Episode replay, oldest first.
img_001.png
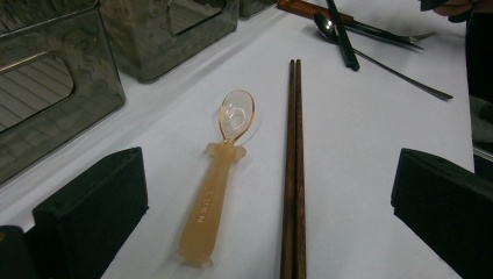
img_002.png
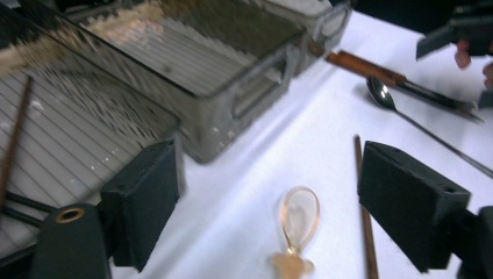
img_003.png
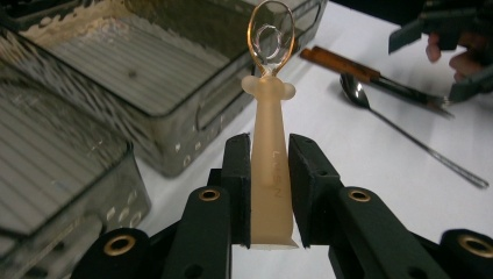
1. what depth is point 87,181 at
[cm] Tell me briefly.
Roughly 20.0 centimetres.
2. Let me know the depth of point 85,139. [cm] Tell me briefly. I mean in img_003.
18.5 centimetres from the camera.
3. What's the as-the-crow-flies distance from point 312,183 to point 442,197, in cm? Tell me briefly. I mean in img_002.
Roughly 16.0 centimetres in a straight line.
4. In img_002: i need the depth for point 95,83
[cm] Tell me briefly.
It's about 19.2 centimetres away.
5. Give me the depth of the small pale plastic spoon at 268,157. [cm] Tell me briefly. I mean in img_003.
Looks like 8.9 centimetres.
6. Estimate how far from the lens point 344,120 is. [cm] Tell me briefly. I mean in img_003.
28.2 centimetres, roughly.
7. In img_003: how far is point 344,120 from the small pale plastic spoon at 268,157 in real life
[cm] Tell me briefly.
They're about 22.1 centimetres apart.
